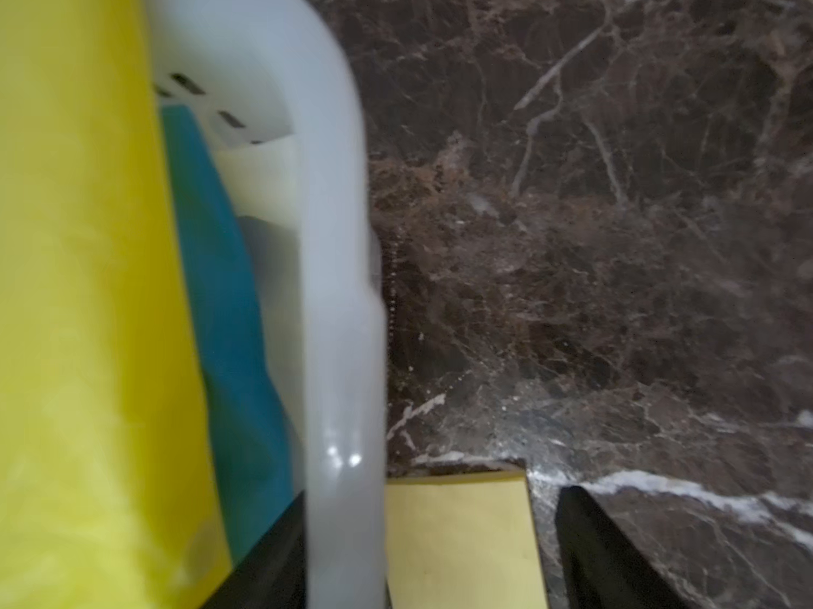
Q1. Align with the yellow sheet at (69, 515): left or right?
A1. left

